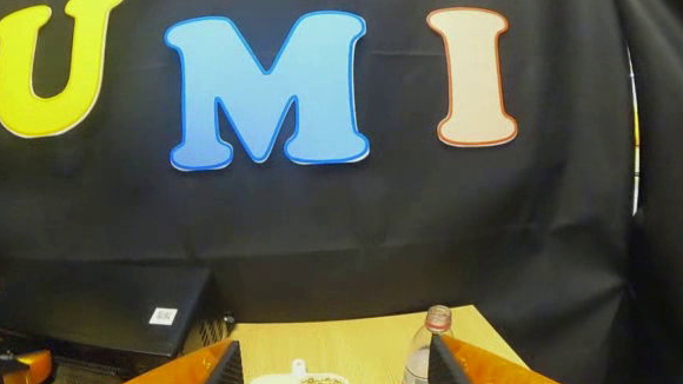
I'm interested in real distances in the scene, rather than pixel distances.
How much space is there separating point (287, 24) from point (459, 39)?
1.007 ft

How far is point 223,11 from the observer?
54.6 centimetres

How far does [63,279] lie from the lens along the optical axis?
0.457 meters

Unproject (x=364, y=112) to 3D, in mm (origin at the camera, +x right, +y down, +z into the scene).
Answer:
(39, -150, 613)

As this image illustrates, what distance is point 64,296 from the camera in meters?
0.412

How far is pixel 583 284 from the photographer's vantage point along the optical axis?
26.99 inches

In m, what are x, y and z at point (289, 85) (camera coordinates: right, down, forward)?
(-0.084, -0.196, 0.584)

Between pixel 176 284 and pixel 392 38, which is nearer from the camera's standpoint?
pixel 176 284

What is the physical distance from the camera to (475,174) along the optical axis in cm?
65.6

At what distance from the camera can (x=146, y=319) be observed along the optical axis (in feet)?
1.272

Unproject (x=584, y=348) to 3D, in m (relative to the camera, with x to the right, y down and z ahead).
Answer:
(0.601, 0.436, 0.702)

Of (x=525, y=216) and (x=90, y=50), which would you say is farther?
(x=525, y=216)

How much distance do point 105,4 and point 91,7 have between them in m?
0.032

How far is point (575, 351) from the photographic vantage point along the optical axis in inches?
27.73

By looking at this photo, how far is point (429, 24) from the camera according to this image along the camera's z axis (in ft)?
1.947

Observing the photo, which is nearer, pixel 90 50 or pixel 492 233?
pixel 90 50

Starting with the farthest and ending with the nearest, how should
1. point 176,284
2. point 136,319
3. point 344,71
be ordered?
point 344,71 → point 176,284 → point 136,319

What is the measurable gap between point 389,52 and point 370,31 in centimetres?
5.3

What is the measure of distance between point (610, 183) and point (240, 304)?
813mm

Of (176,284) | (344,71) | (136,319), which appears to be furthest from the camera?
(344,71)

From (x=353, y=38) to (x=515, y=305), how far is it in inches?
26.69

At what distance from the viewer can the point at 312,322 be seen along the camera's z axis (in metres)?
0.690

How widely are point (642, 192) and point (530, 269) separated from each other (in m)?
0.331
